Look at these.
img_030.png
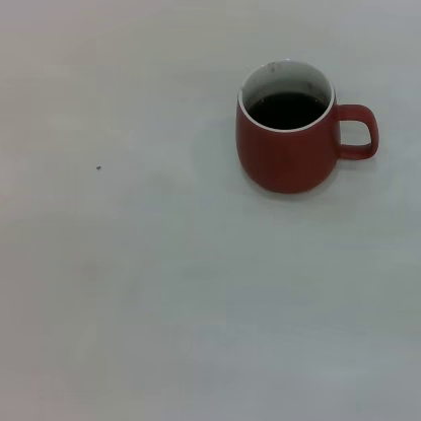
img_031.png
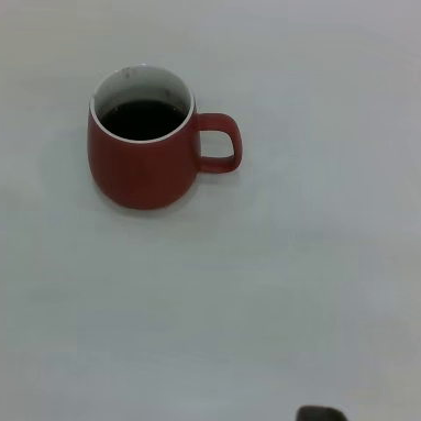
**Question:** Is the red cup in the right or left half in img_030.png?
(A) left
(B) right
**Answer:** B

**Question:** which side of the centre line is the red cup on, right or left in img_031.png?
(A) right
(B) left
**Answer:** B

